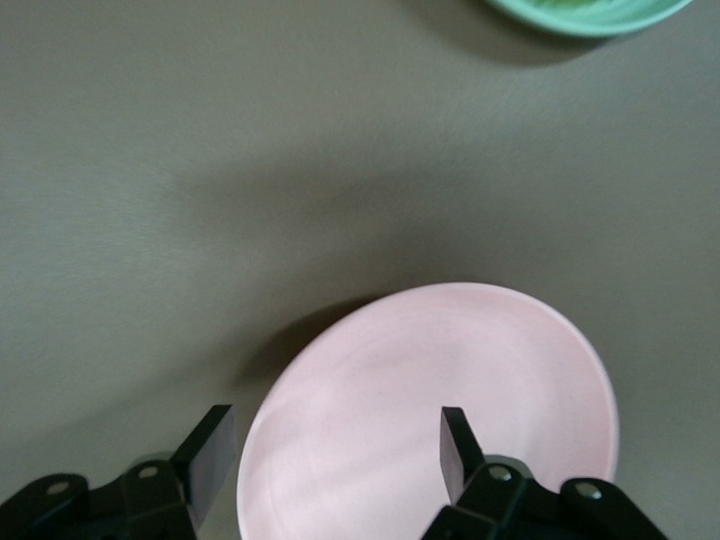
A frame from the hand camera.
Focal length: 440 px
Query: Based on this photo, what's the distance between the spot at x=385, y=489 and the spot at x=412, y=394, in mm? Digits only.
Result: 58
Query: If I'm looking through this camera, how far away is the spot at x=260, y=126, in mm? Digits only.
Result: 208
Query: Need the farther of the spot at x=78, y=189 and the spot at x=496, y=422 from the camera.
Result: spot at x=496, y=422
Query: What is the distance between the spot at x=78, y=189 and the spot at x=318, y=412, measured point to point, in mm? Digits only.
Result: 157
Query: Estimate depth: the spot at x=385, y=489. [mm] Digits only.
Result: 247
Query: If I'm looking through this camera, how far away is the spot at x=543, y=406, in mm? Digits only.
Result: 257
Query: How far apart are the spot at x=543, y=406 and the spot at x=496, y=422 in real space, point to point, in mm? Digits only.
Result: 29
